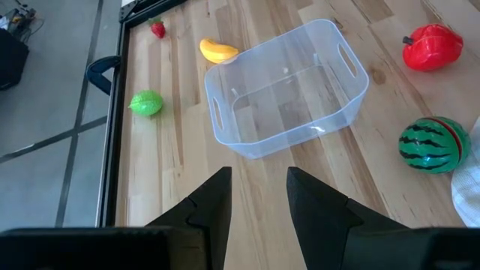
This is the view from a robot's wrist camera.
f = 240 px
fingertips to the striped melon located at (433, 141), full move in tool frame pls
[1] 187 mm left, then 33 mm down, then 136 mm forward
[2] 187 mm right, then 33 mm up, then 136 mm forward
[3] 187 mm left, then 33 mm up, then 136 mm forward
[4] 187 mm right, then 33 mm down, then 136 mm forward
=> 4
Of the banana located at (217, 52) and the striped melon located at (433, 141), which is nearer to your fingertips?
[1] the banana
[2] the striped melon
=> 2
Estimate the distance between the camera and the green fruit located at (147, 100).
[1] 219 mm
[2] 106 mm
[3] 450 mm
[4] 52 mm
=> 3
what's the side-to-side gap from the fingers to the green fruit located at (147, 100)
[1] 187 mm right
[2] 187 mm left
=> 2
